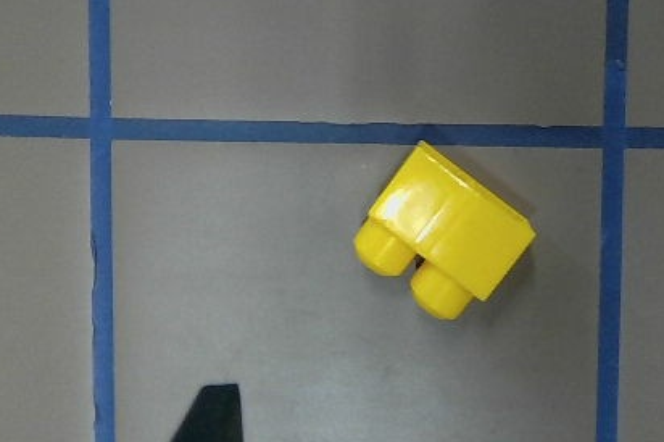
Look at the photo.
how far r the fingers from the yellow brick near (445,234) 15.9 cm
